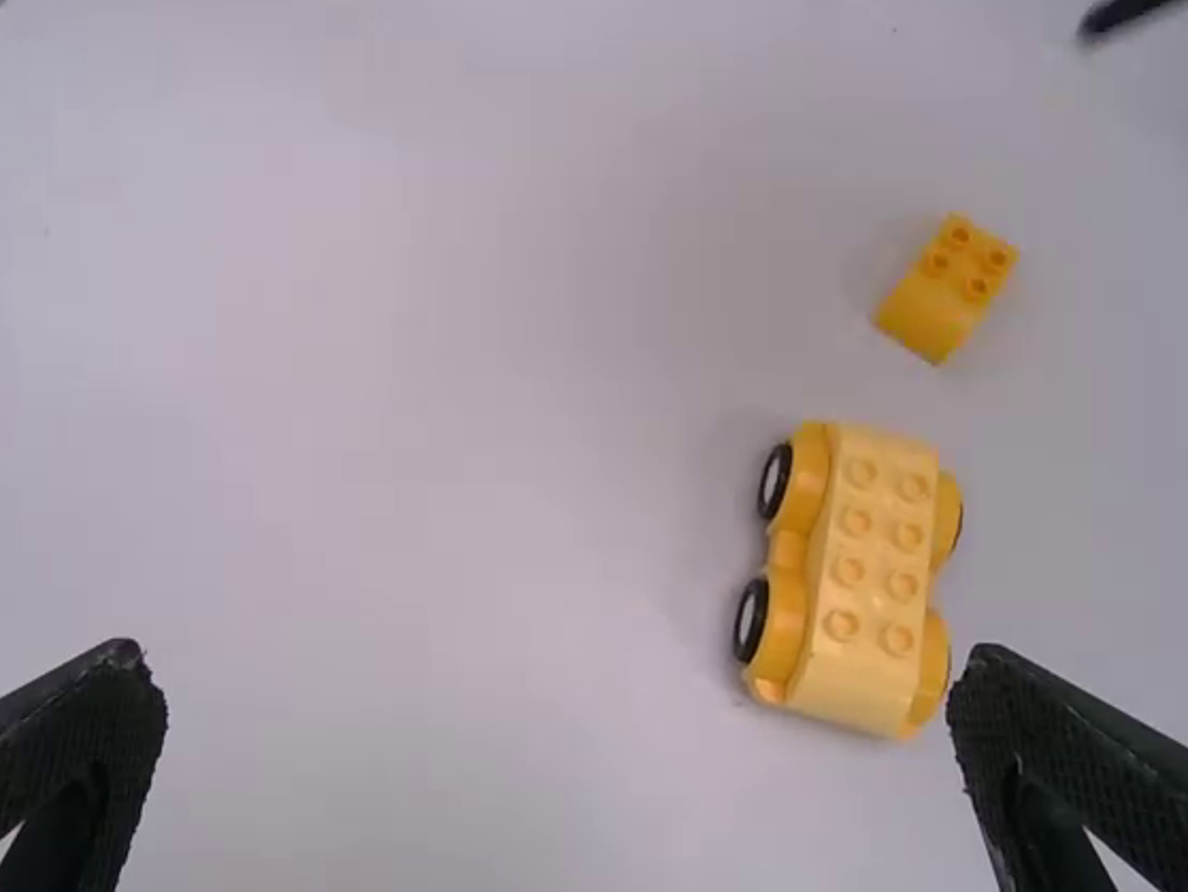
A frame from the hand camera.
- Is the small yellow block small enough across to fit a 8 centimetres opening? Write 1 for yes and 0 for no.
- 1
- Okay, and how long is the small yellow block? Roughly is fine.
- approx. 5 centimetres
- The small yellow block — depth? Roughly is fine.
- approx. 31 centimetres
